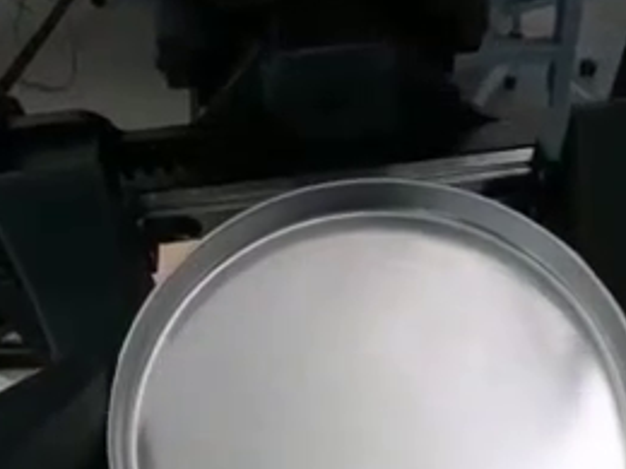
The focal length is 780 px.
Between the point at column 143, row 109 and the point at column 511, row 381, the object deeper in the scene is the point at column 143, row 109.
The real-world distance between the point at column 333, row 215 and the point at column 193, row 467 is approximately 0.04 metres.
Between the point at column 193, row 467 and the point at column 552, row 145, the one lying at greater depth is the point at column 552, row 145.
